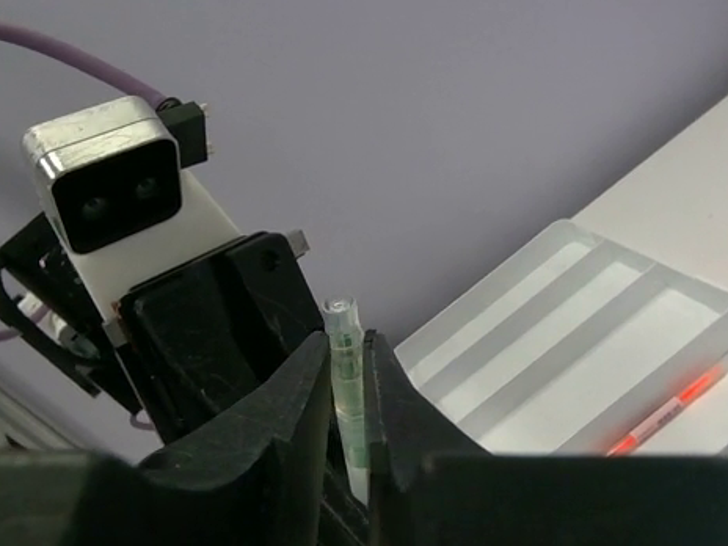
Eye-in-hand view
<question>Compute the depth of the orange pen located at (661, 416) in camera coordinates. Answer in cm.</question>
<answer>I'd estimate 48.9 cm.</answer>
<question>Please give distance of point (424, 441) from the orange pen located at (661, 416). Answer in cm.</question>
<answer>I'd say 47.7 cm.</answer>
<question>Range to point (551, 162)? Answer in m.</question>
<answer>It's roughly 0.792 m from the lens.</answer>
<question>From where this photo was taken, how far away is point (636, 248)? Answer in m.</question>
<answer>It's roughly 0.625 m from the lens.</answer>
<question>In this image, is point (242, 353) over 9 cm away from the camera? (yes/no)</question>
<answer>yes</answer>
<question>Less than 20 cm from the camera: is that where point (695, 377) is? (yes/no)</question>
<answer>no</answer>
